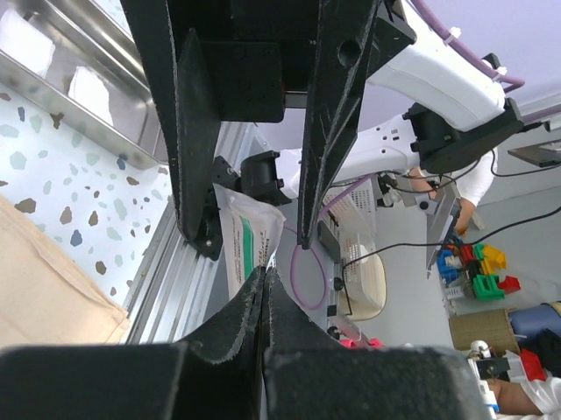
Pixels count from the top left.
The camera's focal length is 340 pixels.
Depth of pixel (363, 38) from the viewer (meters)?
0.119m

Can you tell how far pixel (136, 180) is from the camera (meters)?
0.463m

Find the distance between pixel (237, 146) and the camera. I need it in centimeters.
71.5cm

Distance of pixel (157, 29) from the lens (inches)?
4.8in

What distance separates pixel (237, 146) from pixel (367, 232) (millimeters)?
792mm

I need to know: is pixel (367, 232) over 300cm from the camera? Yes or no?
No

